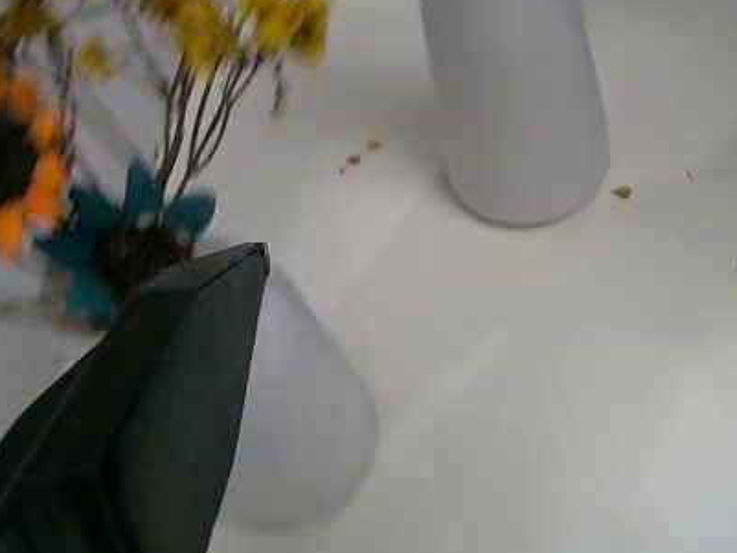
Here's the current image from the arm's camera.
For my depth test, please say which of the spot at (103,219) and the spot at (618,348) is the farther object.
The more distant is the spot at (618,348).
Is the spot at (374,467) in front of the spot at (491,33), as seen from the camera? Return a boolean.
False
Find the real distance, not the image one, between the spot at (2,127) and the spot at (544,517). (Unit: cm)
It comes to 22.1 cm.
Which is at less depth: the spot at (2,127) or the spot at (576,447)?
Closer: the spot at (2,127)
What's the as-the-crow-flies distance from the spot at (576,447) to the spot at (491,33) in cm?
16.0 cm
how far is the spot at (103,219) from the spot at (618,348) in real life
(Unit: cm)
The distance is about 21.1 cm.
For this image, determine the depth of the spot at (544,517). (Unit: cm)
Close to 27.0 cm.
